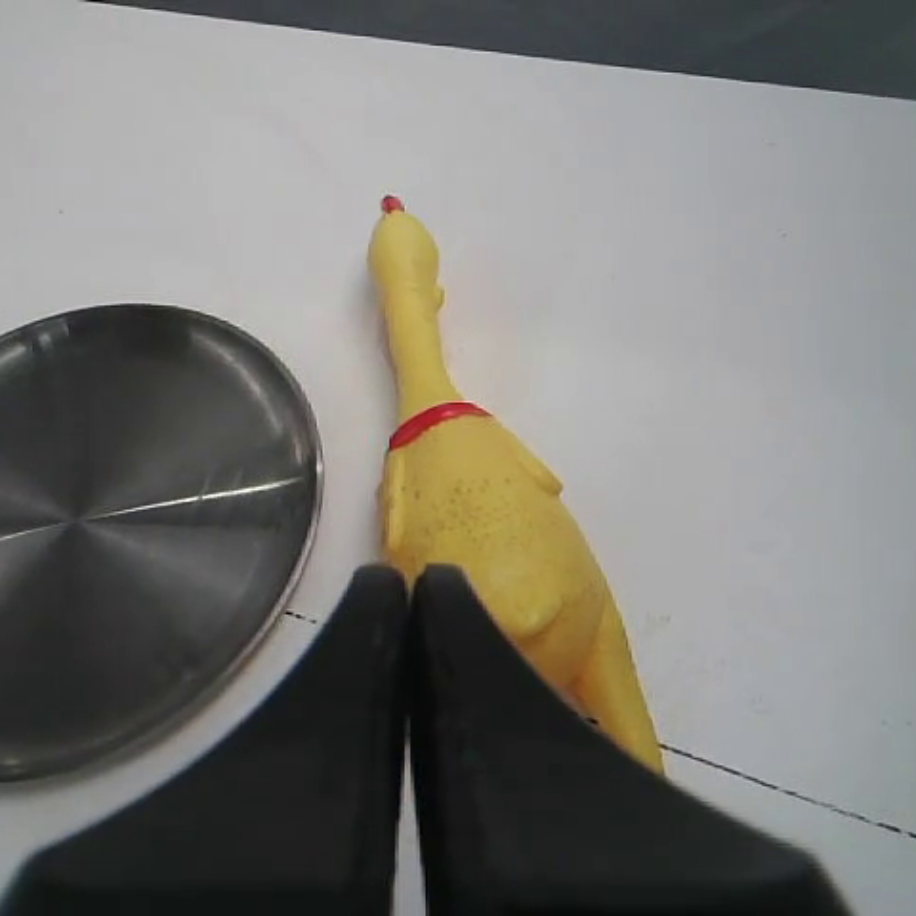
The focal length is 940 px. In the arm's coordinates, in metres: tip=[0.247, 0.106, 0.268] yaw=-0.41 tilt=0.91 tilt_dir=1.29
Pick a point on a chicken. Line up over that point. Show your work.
Chicken: pixel (476, 500)
Spot straight below the gripper: (504, 889)
Error right in the picture ≈ -0.001 m
Error up in the picture ≈ 0.133 m
Picture right, in the arm's axes = (cos(yaw), sin(yaw)) = (cos(-0.41), sin(-0.41)) = (0.917, -0.399)
Picture up, in the arm's axes = (-sin(yaw), cos(yaw)) = (0.399, 0.917)
Move = error right × picture right + error up × picture up = -0.001 × (0.917, -0.399) + 0.133 × (0.399, 0.917) = (0.052, 0.122) m
Goal = tip + move = (0.247, 0.106) + (0.052, 0.122) = (0.299, 0.228) m
Distance to move = √(0.052² + 0.122²) = 0.133 m
Already lined up (within 0.02 m)? 0.133 ≥ 0.02, so no
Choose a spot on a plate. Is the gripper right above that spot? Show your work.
Plate: pixel (54, 537)
Spot straight below the gripper: (504, 889)
Error right in the picture ≈ -0.217 m
Error up in the picture ≈ 0.162 m
Picture right, in the arm's axes = (cos(yaw), sin(yaw)) = (cos(-0.41), sin(-0.41)) = (0.917, -0.399)
Picture up, in the arm's axes = (-sin(yaw), cos(yaw)) = (0.399, 0.917)
Move = error right × picture right + error up × picture up = -0.217 × (0.917, -0.399) + 0.162 × (0.399, 0.917) = (-0.134, 0.235) m
Goal = tip + move = (0.247, 0.106) + (-0.134, 0.235) = (0.113, 0.341) m
Distance to move = √((-0.134)² + 0.235²) = 0.271 m
Lined up (within 0.02 m)? 0.271 ≥ 0.02, so no
